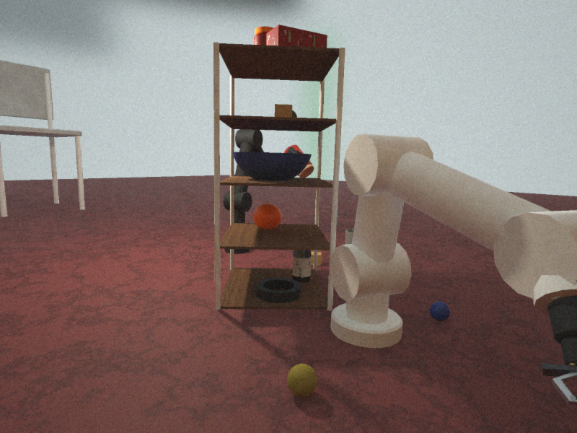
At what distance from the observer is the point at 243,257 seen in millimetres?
1202

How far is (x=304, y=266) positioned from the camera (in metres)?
0.95

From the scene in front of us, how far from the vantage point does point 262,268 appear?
1064 mm

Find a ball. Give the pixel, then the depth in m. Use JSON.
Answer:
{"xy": [302, 380], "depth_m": 0.486}

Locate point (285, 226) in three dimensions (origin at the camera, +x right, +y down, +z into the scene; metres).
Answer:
(-0.009, 0.029, 1.003)

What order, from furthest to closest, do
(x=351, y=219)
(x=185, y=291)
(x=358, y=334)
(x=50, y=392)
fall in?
(x=351, y=219) → (x=185, y=291) → (x=358, y=334) → (x=50, y=392)

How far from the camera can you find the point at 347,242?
1.25 meters

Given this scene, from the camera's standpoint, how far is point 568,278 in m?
0.39

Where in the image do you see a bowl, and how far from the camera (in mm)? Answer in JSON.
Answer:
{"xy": [271, 164], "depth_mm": 807}

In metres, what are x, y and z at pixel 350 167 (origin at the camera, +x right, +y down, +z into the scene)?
(0.109, -0.085, 0.624)

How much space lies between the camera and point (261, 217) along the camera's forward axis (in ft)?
3.03

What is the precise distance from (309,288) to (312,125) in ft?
1.33

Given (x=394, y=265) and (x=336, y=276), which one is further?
(x=336, y=276)

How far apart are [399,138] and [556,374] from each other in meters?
0.38

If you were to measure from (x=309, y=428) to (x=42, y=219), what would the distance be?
1.84 m

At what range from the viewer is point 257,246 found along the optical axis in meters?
0.77

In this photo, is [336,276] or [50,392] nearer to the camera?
[50,392]

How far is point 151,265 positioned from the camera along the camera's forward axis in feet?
3.54

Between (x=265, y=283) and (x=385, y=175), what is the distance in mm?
445
